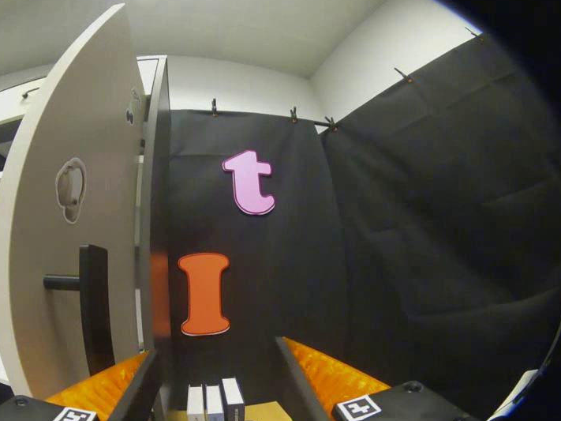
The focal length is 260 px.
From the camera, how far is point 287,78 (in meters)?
1.922

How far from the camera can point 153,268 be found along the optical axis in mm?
334

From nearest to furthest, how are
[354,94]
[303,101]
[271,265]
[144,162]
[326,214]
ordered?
[144,162] → [271,265] → [326,214] → [354,94] → [303,101]

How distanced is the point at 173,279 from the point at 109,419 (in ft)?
2.313

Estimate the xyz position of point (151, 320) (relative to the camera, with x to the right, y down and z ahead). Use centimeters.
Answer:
(-17.1, 17.1, 28.1)

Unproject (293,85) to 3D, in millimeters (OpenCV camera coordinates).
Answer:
(185, -1187, 1907)

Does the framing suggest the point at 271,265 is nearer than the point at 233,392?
No

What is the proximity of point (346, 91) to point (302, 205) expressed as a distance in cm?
129.5

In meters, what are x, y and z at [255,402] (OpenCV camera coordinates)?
(-0.030, 0.810, 0.696)

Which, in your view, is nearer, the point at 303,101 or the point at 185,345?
the point at 185,345

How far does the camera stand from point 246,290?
76.5cm

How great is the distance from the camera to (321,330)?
0.837 metres

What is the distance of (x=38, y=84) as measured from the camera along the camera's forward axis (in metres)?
0.306

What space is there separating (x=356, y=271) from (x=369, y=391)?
0.912 m

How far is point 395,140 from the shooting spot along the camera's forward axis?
88.2cm

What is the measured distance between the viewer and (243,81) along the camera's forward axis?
1.701 meters

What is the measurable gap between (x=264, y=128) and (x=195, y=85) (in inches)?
35.59

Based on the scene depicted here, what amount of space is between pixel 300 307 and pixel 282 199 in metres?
0.441

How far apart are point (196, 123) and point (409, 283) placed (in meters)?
1.036

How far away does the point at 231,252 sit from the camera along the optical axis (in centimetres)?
78.2

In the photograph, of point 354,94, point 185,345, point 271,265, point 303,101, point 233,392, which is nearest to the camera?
point 233,392

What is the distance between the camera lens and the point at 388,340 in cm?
73.8
